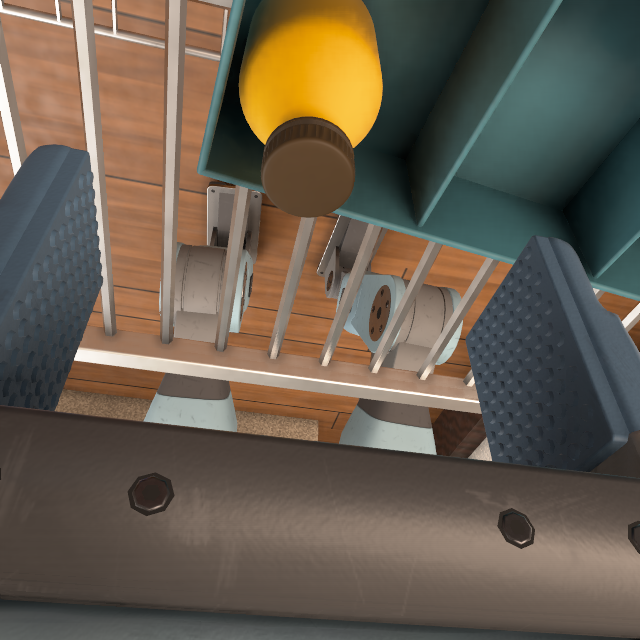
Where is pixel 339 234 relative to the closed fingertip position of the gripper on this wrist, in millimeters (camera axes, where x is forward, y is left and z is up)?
(1218, -50, 193)

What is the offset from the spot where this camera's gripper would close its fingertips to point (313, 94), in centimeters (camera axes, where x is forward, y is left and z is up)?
(2.9, -0.1, 5.0)

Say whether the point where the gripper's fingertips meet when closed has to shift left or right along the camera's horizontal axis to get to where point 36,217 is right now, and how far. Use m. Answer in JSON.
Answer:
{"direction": "left", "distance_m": 0.045}

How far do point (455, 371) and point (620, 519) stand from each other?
1.785 metres

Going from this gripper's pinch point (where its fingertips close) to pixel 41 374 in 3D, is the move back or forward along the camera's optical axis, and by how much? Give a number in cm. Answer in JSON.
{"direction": "back", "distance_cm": 3.0}

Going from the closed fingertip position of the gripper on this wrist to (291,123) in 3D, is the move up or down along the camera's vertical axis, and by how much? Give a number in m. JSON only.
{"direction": "up", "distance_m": 0.039}

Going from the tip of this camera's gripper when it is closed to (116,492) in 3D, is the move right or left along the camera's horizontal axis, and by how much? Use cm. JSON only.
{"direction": "left", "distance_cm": 1.9}

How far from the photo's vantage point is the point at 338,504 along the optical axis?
6.4 centimetres

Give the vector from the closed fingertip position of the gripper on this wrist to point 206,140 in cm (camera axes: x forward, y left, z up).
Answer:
(5.7, 3.6, 4.7)

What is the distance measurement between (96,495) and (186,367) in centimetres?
30.3

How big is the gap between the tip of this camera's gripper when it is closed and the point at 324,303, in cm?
143.6

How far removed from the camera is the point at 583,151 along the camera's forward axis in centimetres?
24.8

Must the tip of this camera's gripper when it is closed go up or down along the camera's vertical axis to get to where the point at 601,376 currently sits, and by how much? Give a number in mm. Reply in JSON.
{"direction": "down", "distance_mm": 24}

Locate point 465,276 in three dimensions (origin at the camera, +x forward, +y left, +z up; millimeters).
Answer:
(1485, -389, 116)

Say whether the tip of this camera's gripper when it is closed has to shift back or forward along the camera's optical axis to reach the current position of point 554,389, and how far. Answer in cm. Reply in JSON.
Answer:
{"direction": "back", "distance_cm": 2.4}

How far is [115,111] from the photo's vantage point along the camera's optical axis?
113.9cm

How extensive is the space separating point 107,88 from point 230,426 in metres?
0.740

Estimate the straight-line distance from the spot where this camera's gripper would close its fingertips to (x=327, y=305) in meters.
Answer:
1.442

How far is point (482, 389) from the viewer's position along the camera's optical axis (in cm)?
13.6

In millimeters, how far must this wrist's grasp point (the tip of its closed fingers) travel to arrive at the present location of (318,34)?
78
